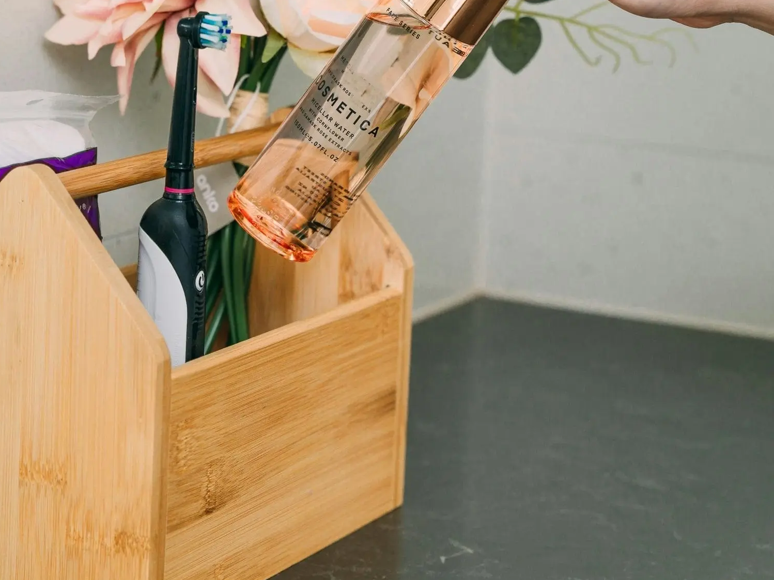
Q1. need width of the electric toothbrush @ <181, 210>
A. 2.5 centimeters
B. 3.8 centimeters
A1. A

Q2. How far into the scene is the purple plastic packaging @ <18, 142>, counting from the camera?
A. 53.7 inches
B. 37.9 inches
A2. B

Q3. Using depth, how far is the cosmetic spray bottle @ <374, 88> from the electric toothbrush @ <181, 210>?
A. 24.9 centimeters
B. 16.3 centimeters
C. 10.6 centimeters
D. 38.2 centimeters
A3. C

